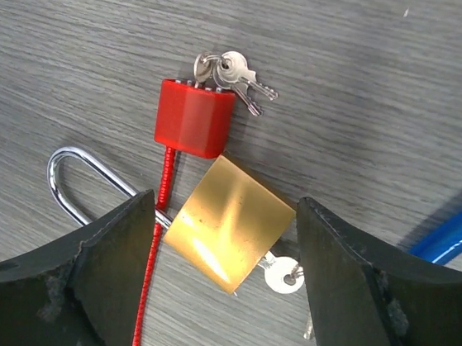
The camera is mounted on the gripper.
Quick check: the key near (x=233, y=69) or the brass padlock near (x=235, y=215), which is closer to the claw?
the brass padlock
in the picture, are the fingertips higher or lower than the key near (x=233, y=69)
lower
